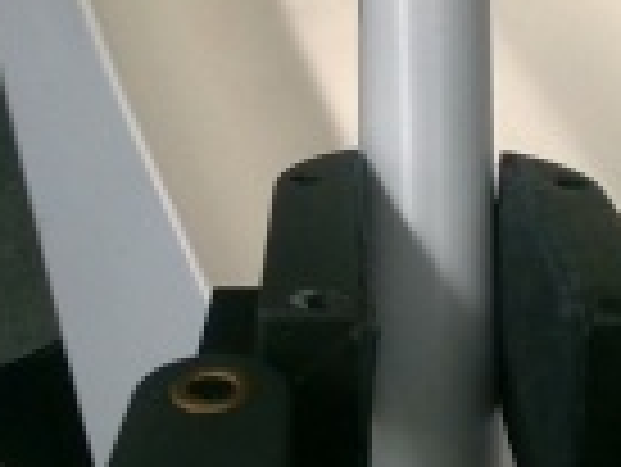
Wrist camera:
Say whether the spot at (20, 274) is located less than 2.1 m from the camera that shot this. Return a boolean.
True
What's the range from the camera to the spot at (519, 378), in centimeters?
9.1
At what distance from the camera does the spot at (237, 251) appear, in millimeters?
219
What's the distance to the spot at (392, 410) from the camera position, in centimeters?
9.6
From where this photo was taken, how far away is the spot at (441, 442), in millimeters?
94
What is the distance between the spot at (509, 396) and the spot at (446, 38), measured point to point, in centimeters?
4.0
